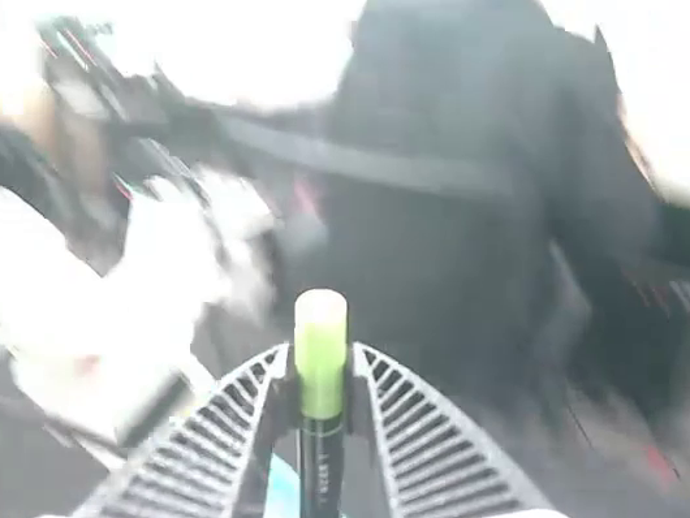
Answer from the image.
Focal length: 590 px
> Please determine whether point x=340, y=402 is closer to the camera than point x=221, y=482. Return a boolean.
false
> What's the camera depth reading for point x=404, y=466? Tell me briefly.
10 centimetres from the camera.
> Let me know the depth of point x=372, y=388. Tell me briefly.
I'd estimate 12 centimetres.
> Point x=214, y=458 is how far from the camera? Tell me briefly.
9 centimetres from the camera.
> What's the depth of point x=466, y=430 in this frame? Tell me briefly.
It's about 10 centimetres away.
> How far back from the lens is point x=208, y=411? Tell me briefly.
I'd estimate 10 centimetres.
